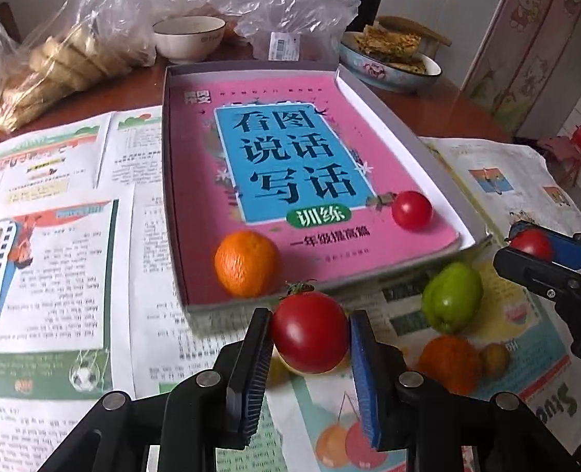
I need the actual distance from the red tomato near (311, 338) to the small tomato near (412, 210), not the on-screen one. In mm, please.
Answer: 155 mm
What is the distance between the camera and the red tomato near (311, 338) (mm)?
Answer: 108 mm
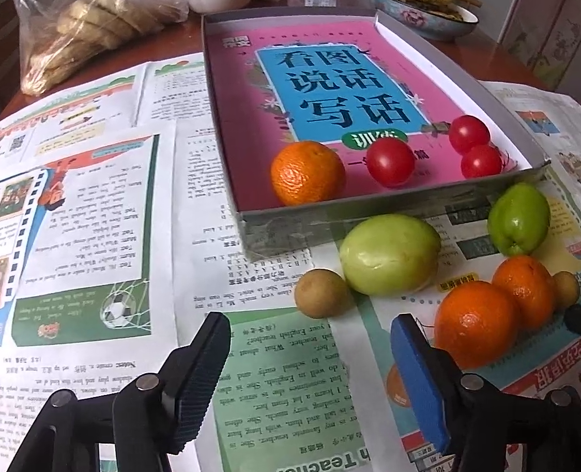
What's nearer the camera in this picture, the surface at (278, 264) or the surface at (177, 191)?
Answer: the surface at (278, 264)
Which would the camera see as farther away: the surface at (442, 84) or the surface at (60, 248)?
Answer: the surface at (442, 84)
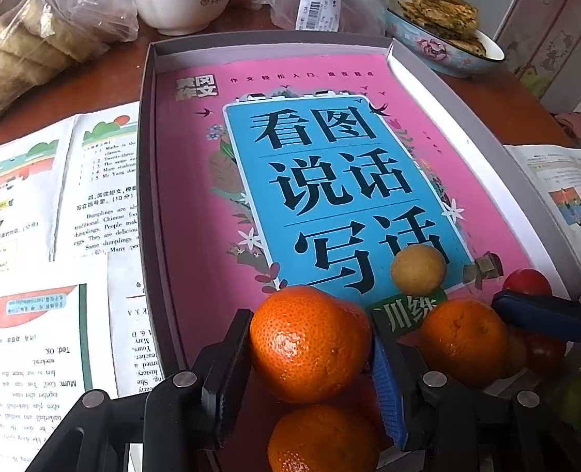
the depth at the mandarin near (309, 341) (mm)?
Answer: 92 mm
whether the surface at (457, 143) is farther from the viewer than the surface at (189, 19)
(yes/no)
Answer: no
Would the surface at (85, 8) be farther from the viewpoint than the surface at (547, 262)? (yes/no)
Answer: yes
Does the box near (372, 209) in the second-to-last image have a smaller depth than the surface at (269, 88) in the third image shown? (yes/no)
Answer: yes
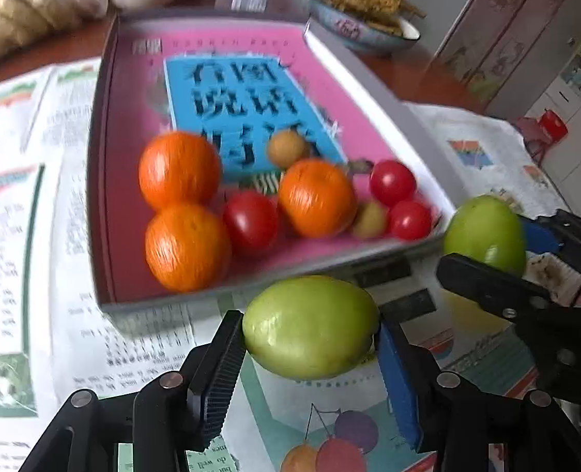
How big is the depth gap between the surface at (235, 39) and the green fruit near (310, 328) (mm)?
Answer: 191 mm
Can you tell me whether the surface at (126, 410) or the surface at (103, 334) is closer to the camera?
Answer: the surface at (126, 410)
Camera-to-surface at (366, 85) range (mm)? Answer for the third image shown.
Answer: 249 mm
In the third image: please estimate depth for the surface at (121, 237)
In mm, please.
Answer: 160 mm
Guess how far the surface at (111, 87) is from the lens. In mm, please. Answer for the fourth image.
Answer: 207 mm
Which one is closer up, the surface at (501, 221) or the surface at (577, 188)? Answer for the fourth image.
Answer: the surface at (501, 221)
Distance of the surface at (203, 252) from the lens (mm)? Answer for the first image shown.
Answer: 206 mm
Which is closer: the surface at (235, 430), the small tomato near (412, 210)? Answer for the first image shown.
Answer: the surface at (235, 430)
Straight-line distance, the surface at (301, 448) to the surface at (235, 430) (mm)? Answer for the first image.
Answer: 105 mm
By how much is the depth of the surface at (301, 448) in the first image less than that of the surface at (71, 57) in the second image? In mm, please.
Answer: 141 mm
